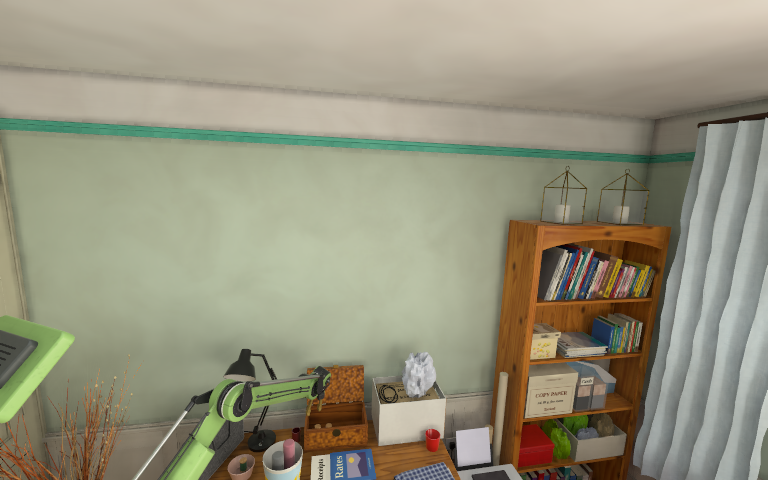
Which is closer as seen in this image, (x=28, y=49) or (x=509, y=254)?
(x=28, y=49)

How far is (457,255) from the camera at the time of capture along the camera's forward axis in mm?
2010

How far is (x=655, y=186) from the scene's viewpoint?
210.6 cm

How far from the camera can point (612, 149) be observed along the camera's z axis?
6.841ft

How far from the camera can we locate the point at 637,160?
83.43 inches

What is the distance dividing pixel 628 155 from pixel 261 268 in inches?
91.97

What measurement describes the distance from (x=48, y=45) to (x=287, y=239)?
45.71 inches

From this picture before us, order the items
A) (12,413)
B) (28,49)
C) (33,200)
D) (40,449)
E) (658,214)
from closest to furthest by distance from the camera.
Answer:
(12,413) < (28,49) < (33,200) < (40,449) < (658,214)

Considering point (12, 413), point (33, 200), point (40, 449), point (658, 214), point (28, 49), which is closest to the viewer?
point (12, 413)

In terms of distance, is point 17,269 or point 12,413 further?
point 17,269

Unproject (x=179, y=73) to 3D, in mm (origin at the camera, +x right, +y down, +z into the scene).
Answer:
(-920, -749, 1487)

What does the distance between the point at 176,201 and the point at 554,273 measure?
2.044 metres

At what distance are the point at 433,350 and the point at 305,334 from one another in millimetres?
802

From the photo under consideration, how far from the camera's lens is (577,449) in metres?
2.070

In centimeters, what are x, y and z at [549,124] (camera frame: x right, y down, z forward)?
(98.9, -69.1, 197.7)

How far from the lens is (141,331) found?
1745 mm

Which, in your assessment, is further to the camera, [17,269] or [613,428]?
[613,428]

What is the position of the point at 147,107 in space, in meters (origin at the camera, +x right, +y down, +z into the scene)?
(-1.128, -0.632, 1.578)

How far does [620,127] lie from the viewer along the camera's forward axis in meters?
2.069

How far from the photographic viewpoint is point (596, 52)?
111.5 cm

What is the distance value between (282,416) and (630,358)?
221.5cm

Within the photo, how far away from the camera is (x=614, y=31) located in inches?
37.97

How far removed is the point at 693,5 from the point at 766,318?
151.9cm
